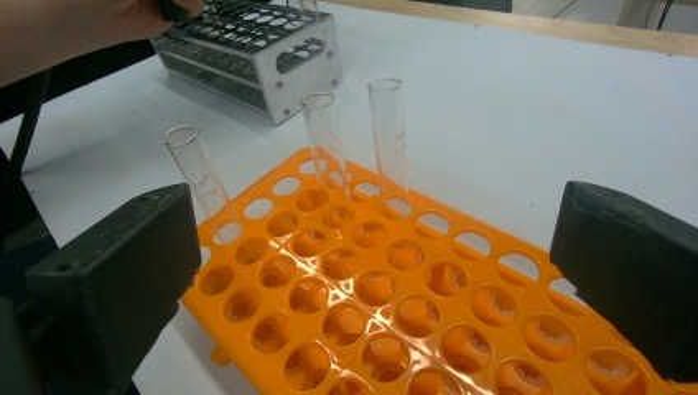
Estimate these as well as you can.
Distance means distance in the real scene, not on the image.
Prompt: Compute the norm of the vector from the point at 502,148 to the point at 152,359. A rough figure will do.
Response: 0.28 m.

Prompt: Compute the depth of the point at 623,298 in camera coordinates. A rough figure will do.
Response: 0.07 m.

Prompt: What's the distance to the point at 530,252 from the camera position? A rough figure will do.
Response: 0.16 m.

Prompt: Tell me the distance between the camera and the point at 152,359. A rough figure will do.
Response: 0.21 m.

Prompt: Between the point at 600,173 and the point at 432,318, which is nearer the lens?
Response: The point at 432,318.

Prompt: I want to know how far the point at 502,148 is from the camera. A rough figure will do.
Response: 0.29 m.

Prompt: What's the range from the camera to the point at 463,178? A rough figure will do.
Response: 0.27 m.

